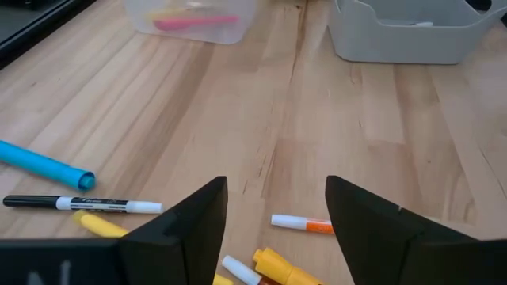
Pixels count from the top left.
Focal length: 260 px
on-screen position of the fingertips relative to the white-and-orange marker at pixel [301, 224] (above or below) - above
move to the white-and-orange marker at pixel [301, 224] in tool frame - 27mm to the right, 76mm down and 77mm forward
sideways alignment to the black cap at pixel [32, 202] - 201mm to the left
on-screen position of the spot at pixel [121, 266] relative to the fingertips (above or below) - below
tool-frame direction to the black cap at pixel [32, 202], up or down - down
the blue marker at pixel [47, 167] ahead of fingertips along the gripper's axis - 111mm
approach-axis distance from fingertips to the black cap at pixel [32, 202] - 89mm
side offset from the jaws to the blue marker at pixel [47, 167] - 198mm to the left
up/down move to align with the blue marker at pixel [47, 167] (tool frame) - 42mm down
